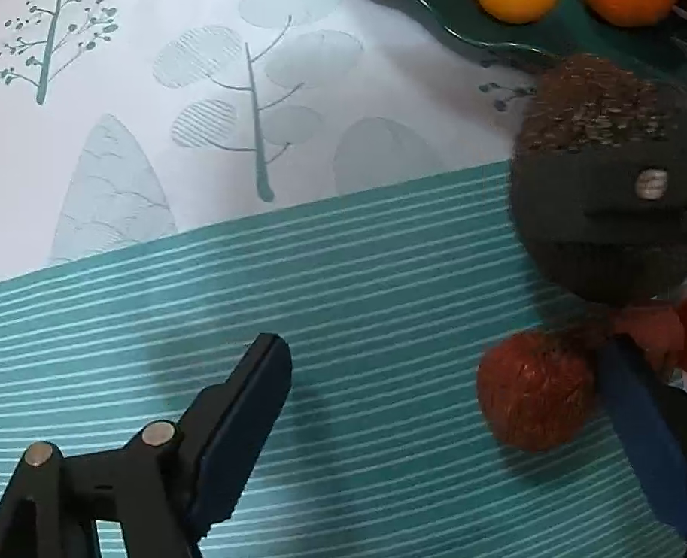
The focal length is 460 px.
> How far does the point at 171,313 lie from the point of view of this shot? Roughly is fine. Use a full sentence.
From the viewpoint of this photo, the point at 171,313 is 0.14 metres away.
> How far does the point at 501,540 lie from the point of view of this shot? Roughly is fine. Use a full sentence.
From the viewpoint of this photo, the point at 501,540 is 0.12 metres away.
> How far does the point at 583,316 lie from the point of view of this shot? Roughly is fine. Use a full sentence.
From the viewpoint of this photo, the point at 583,316 is 0.13 metres away.
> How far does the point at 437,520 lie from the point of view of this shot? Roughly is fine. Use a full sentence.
From the viewpoint of this photo, the point at 437,520 is 0.12 metres away.
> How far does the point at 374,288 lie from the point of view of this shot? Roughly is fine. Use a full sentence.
From the viewpoint of this photo, the point at 374,288 is 0.14 metres away.
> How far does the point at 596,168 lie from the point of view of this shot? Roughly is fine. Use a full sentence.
From the viewpoint of this photo, the point at 596,168 is 0.07 metres away.
